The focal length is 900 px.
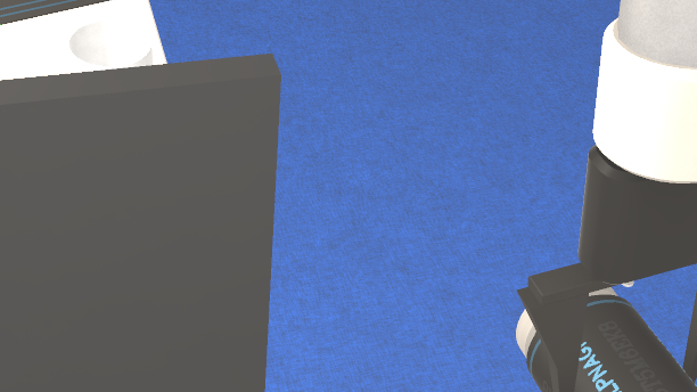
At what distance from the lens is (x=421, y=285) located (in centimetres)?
169.8

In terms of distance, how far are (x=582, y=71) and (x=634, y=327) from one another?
6.293 ft

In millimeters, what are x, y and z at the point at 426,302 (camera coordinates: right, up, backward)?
(146, -199, -1670)

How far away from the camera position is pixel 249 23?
2.240 m

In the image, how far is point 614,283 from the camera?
13.62 inches

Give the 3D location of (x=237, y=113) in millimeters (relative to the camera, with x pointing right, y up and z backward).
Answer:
(-62, 46, -513)

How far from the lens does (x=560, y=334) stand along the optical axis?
366 millimetres

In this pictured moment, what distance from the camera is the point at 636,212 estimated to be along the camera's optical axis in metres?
0.326

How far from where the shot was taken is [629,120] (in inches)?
11.97

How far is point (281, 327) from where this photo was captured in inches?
62.93

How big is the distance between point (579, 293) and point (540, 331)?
0.074ft

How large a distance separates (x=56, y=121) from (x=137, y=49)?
1.218 feet

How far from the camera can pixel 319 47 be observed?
2.200 meters

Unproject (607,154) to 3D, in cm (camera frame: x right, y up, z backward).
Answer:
(9.3, 1.5, -32.1)

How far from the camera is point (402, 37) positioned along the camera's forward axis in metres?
2.266
